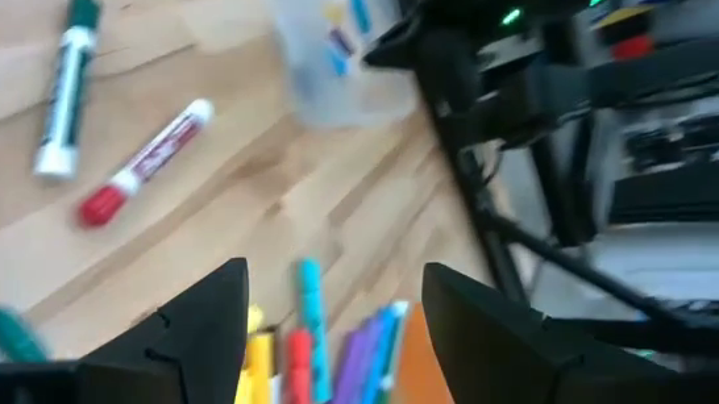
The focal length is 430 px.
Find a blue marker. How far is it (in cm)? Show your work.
Position in the image: (308, 266)
Opposite edges: (308, 259), (321, 403)
Size in the image = √((321 - 308)² + (403 - 259)²) = 145 px
Real size ≈ 12.3 cm
Depth = focal length × real size / size in the image = 430 × 12.3 / 145 = 36.5 cm
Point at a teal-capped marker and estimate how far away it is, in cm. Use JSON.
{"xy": [11, 333], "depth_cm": 21.8}
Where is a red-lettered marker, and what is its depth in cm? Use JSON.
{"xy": [98, 208], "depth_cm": 25.0}
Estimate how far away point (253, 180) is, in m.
0.358
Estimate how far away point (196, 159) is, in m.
0.321
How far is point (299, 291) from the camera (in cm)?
37.8
